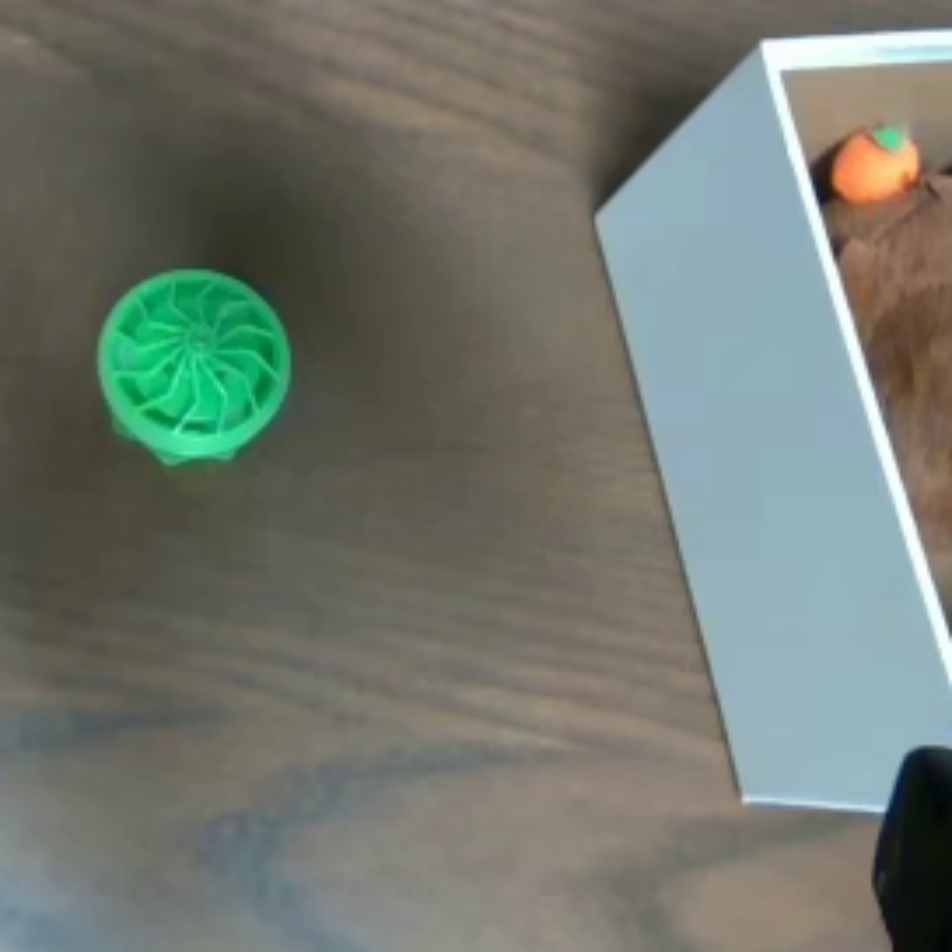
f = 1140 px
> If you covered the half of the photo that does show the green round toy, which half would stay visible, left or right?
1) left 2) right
2)
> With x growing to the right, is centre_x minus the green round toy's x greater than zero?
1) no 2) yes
2)
